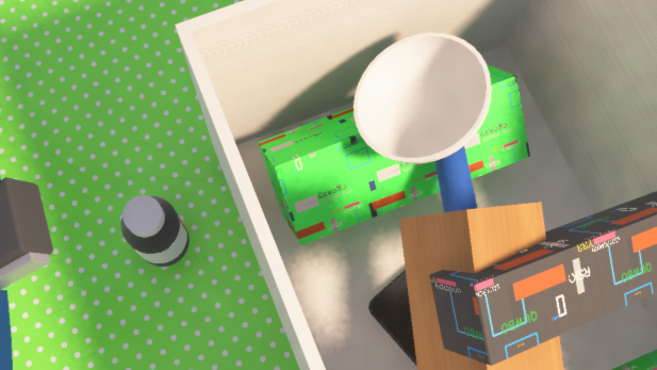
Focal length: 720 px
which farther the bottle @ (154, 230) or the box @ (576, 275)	bottle
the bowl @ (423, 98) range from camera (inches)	22.2
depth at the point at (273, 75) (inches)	21.9
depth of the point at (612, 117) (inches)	22.5
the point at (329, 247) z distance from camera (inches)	25.0
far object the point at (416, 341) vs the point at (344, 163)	point at (344, 163)
